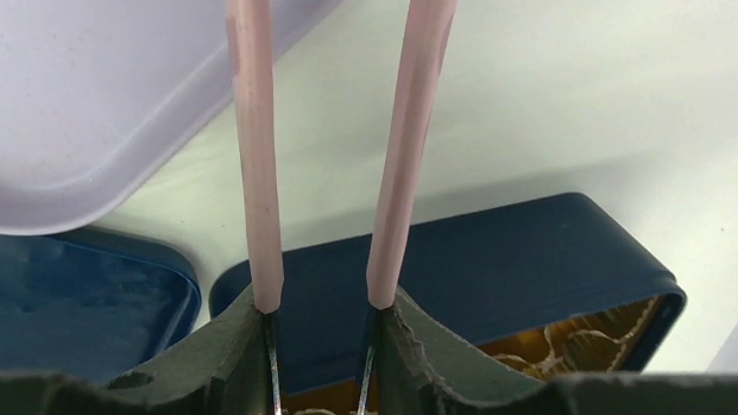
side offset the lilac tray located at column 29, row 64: left 0.07 meters
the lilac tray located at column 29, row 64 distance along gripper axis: 0.03 meters
